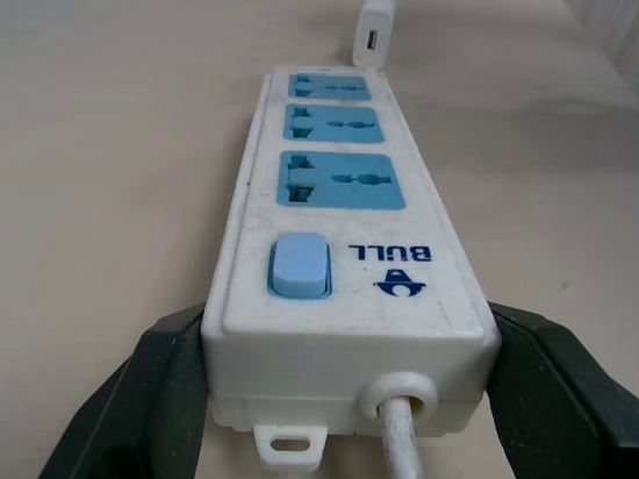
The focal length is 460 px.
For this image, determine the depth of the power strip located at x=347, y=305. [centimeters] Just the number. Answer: 9
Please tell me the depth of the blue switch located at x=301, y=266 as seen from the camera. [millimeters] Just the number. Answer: 92
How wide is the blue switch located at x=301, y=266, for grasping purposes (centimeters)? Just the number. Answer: 1
